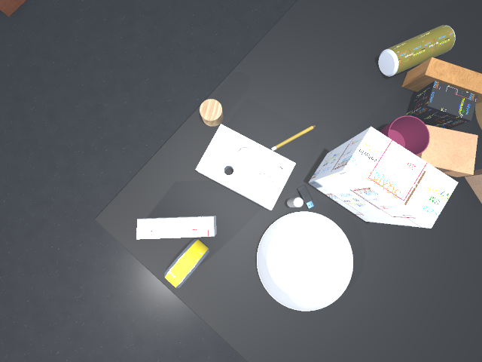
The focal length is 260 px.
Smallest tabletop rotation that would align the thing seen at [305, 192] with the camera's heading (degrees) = 29
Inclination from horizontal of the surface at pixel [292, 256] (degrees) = 0
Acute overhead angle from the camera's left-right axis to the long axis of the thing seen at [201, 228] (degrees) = 2
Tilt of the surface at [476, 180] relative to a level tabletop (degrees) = 90
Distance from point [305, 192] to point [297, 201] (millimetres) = 63
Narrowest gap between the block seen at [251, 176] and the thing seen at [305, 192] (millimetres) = 28
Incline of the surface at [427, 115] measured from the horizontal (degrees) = 90
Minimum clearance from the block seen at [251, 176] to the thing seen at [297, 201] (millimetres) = 23
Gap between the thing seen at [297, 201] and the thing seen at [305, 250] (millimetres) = 10
